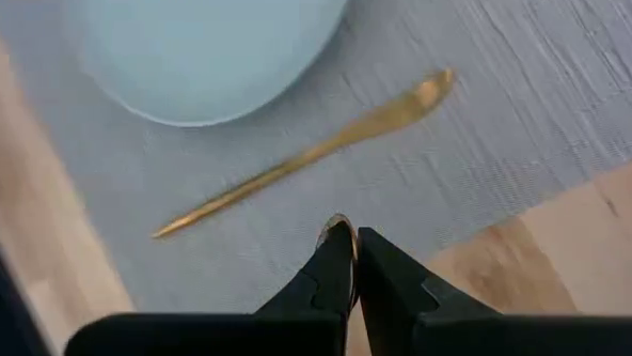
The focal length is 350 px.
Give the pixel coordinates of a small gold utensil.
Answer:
(337, 221)

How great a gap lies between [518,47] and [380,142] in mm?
83

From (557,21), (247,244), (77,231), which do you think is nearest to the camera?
(557,21)

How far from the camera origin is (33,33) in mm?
266

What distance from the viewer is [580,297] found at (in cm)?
17.5

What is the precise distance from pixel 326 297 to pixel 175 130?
20.6 centimetres

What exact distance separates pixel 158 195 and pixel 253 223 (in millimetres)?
76

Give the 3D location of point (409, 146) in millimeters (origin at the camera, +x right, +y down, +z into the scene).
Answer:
(52, -17, 193)

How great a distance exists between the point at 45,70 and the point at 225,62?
163mm

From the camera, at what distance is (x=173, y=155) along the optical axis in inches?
9.36

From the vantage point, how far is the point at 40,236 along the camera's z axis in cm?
28.3

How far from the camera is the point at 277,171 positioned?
21.5cm

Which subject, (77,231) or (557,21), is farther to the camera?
(77,231)

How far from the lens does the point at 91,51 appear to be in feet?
0.734

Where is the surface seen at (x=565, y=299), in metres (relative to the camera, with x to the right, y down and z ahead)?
(0.129, 0.063, 0.177)

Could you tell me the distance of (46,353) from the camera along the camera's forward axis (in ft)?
0.961

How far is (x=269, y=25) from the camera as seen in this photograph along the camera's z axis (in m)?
0.202

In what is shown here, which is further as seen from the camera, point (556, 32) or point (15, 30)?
point (15, 30)
